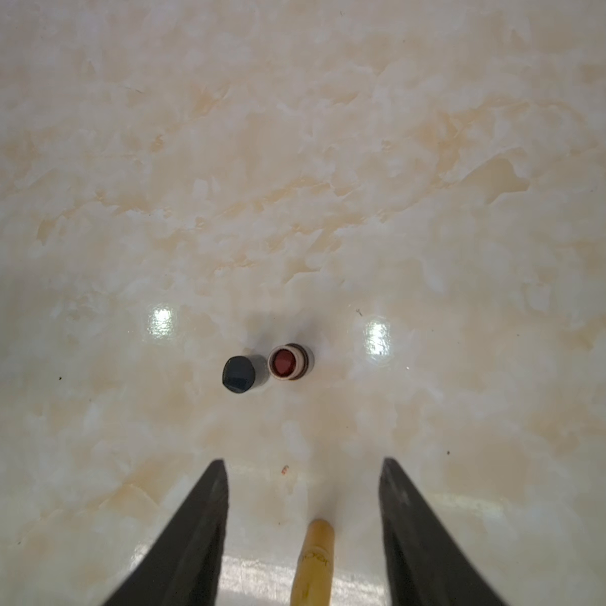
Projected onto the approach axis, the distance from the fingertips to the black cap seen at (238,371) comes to 9.4 cm.
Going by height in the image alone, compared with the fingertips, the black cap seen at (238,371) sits higher.
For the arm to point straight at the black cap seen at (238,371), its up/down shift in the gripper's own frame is 3.9 cm down.
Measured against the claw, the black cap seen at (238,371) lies left.
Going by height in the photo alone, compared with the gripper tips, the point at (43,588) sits lower.
